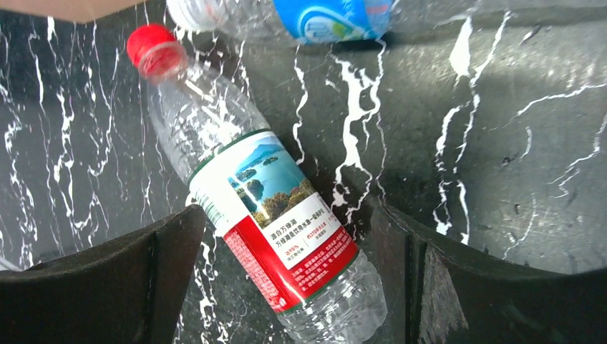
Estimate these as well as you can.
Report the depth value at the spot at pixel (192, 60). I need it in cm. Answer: 19.4 cm
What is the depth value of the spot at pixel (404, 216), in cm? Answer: 12.4 cm
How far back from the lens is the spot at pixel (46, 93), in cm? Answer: 33.3 cm
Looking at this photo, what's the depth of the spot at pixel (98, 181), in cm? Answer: 32.6 cm
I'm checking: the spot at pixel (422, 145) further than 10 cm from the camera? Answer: yes
